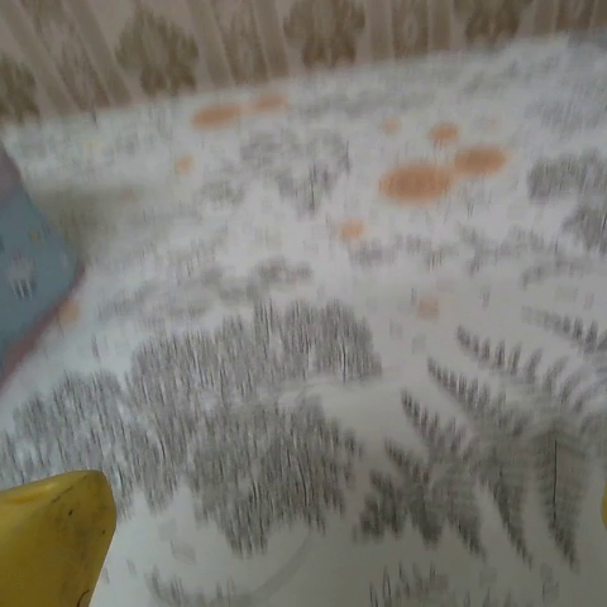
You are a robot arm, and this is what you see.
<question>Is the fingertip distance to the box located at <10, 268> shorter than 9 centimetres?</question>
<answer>No.</answer>
